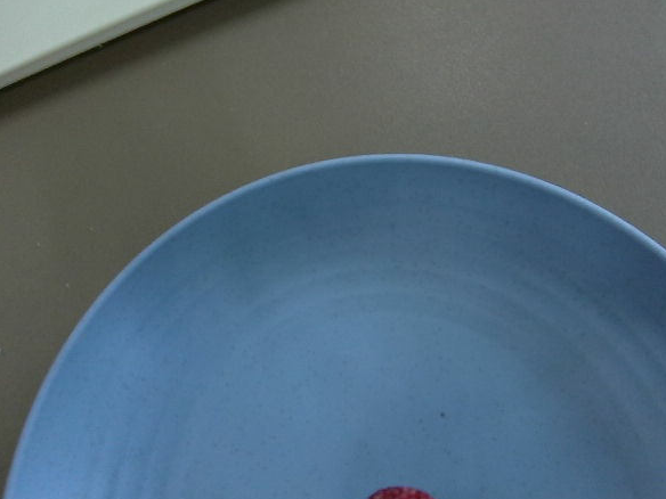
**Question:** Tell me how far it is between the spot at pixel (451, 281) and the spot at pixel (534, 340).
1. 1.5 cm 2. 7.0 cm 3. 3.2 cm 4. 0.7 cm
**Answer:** 3. 3.2 cm

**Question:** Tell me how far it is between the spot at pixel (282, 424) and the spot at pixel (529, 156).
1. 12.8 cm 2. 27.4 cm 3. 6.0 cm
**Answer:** 1. 12.8 cm

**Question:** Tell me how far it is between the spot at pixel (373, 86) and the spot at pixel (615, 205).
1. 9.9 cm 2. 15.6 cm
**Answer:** 1. 9.9 cm

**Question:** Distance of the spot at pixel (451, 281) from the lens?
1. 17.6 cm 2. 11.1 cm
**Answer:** 1. 17.6 cm

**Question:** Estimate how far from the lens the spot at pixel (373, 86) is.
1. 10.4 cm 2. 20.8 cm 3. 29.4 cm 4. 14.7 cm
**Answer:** 2. 20.8 cm

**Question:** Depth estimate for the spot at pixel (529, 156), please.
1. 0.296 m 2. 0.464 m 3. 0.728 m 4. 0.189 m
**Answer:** 4. 0.189 m

